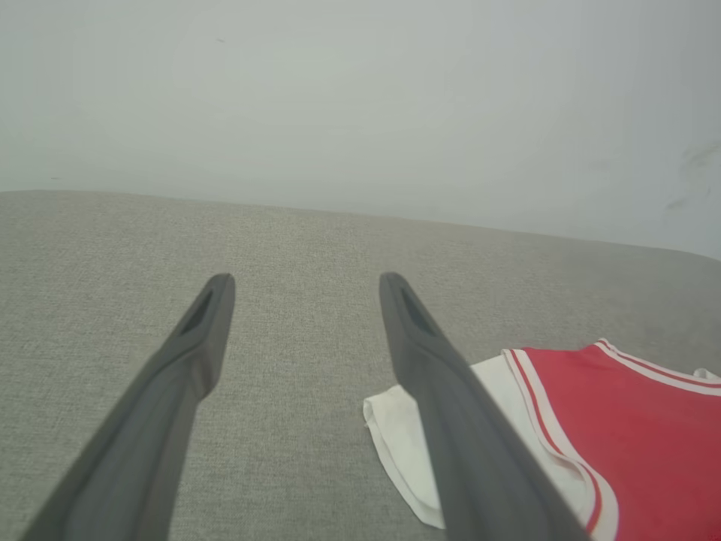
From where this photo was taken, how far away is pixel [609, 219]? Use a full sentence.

From the viewpoint of this photo, pixel [609, 219] is 739 millimeters away.

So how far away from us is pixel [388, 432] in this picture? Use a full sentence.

The camera is separated from pixel [388, 432] by 221 millimeters.

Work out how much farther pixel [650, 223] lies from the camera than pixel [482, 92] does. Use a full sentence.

Behind pixel [482, 92], at a greater camera distance, sits pixel [650, 223], by 197 millimeters.

